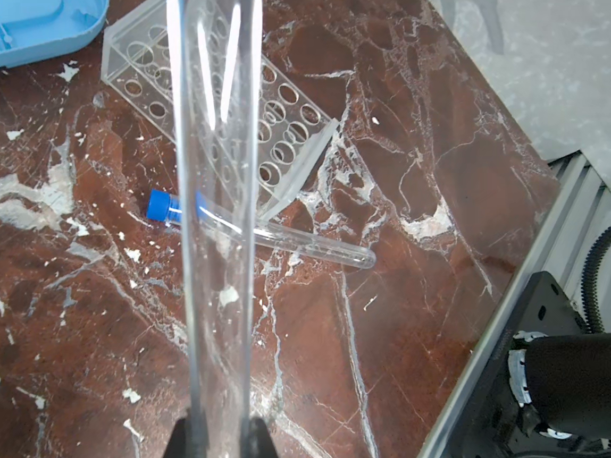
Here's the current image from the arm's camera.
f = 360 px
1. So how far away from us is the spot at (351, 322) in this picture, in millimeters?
253 millimeters
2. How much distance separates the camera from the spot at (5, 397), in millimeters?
131 millimeters
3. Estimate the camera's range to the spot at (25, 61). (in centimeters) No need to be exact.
17 centimeters
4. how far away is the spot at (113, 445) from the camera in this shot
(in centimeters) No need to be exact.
15 centimeters
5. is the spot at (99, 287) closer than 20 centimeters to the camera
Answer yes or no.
Yes
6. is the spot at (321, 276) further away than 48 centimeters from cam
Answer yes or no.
No
